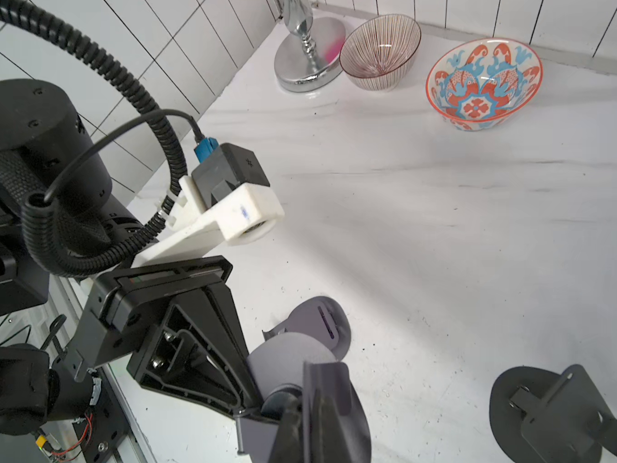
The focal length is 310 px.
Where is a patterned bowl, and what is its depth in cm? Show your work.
Position in the image: (485, 79)
Opposite edges: (457, 46), (512, 114)
Span in pixels = √((512 − 457)² + (114 − 46)²) = 87 px
Physical span ≈ 10.9 cm
Depth = focal length × physical span ÷ span in pixels = 310 × 10.9 ÷ 87 = 38.8 cm
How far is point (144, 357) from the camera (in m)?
0.19
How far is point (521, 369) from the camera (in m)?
0.30
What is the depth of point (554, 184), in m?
0.35
